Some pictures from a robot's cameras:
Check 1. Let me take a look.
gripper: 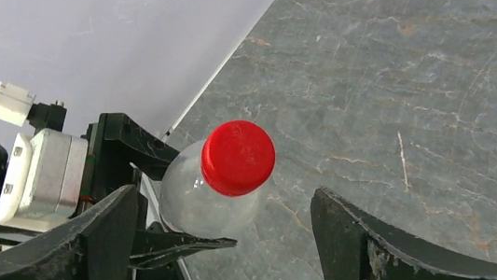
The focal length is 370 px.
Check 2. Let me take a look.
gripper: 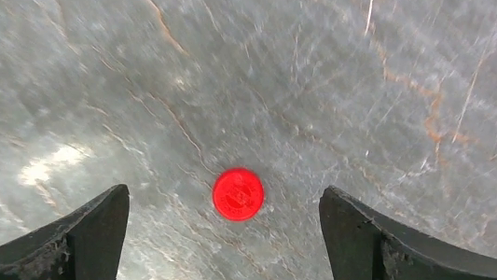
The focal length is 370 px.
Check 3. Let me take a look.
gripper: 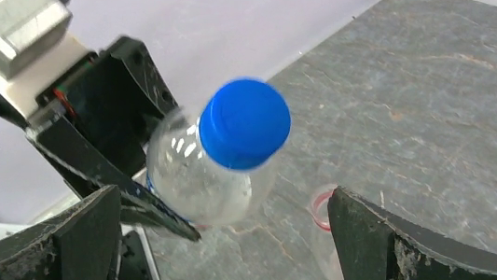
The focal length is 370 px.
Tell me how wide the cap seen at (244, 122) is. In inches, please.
1.4
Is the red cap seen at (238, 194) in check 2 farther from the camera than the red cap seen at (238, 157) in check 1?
yes
